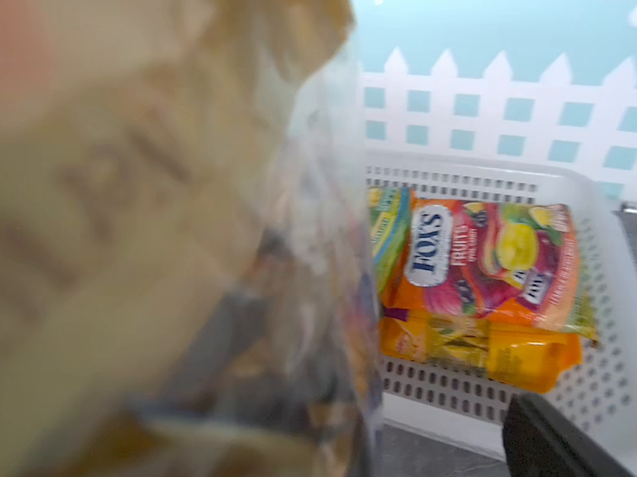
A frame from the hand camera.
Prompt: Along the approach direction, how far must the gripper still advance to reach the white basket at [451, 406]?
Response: 169 mm

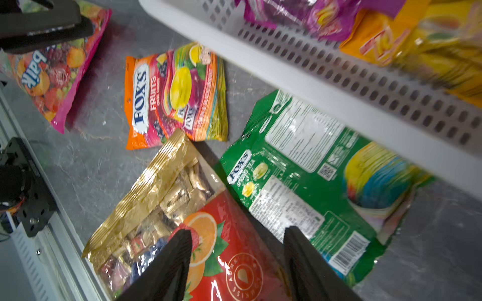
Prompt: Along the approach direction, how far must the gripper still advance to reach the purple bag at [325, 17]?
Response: 129 mm

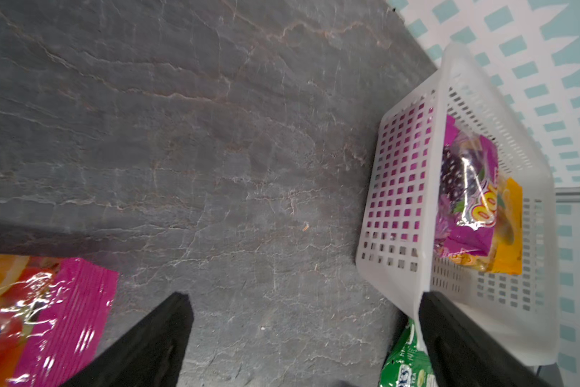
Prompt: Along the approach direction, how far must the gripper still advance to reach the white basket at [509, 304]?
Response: 178 mm

